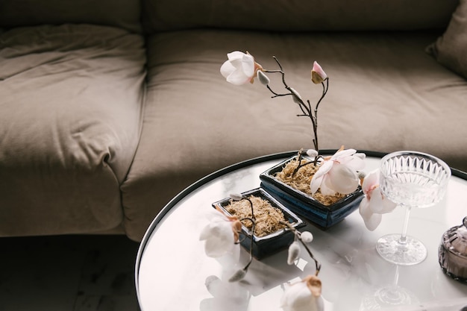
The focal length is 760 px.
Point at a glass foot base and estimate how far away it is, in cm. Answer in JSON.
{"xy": [401, 250], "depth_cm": 104.1}
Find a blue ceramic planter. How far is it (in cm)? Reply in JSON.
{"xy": [309, 201], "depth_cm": 105.1}
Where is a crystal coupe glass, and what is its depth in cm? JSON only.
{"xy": [409, 195], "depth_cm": 98.8}
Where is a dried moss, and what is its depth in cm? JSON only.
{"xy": [305, 180], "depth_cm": 108.2}
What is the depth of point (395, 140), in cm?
139.0
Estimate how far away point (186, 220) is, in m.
1.10
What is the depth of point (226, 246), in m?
0.93
